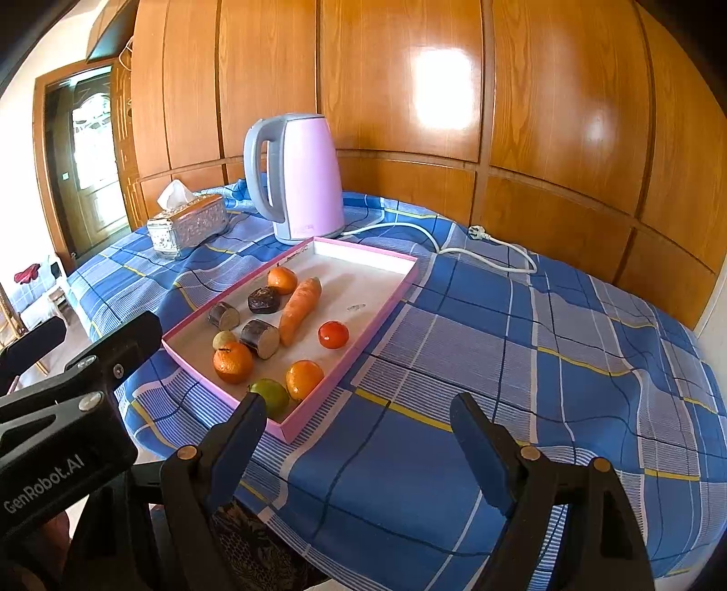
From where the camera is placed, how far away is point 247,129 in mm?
632

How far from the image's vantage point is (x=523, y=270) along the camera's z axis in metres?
0.421

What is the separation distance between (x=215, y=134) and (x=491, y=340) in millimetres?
942

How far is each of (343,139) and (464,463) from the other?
2.151ft

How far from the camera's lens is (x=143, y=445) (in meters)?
0.160

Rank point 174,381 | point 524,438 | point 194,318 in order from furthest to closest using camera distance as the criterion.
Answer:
1. point 194,318
2. point 174,381
3. point 524,438

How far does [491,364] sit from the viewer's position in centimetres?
27.3

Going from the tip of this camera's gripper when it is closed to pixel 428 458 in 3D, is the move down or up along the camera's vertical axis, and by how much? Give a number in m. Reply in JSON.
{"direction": "down", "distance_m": 0.072}

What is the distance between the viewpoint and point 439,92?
409 mm

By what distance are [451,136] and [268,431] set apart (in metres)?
0.588

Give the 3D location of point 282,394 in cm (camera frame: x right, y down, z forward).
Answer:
(-5.9, 6.1, 21.1)

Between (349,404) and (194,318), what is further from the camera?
(194,318)

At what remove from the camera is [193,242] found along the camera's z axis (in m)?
0.513

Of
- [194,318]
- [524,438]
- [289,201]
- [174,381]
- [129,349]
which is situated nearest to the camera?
[129,349]

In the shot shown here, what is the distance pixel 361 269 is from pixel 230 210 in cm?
49.8

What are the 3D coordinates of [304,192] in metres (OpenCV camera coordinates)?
(-0.090, -0.211, 0.437)

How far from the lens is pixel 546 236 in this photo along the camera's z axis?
0.480 meters

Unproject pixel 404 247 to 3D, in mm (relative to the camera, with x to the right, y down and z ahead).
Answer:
(80, -116, 453)

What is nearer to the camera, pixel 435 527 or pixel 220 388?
pixel 435 527

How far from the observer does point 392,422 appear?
0.717 feet

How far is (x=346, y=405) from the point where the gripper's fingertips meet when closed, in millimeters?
110

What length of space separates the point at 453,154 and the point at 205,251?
1.801 feet

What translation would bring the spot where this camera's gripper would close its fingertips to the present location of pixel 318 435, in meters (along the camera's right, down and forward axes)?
(-0.031, 0.058, 0.079)

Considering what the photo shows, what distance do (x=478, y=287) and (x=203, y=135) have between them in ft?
3.100

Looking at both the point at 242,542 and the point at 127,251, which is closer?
the point at 242,542

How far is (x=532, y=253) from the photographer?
1.597 ft

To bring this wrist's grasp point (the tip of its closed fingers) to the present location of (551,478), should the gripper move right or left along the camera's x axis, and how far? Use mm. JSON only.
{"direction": "right", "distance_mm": 54}
